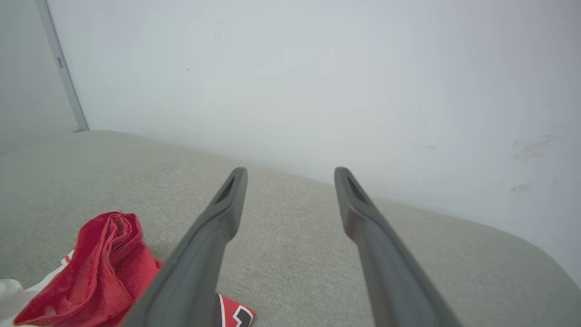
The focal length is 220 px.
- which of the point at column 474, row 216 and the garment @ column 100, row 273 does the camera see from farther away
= point at column 474, row 216
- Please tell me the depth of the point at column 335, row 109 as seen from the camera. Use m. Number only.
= 0.536
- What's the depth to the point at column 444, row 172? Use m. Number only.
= 0.505
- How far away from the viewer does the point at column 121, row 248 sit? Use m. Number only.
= 0.204
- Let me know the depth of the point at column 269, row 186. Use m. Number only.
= 0.416
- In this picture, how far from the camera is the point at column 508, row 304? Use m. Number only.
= 0.245
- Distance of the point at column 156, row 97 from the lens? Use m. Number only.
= 0.726
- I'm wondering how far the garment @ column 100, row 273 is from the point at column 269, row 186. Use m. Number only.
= 0.269
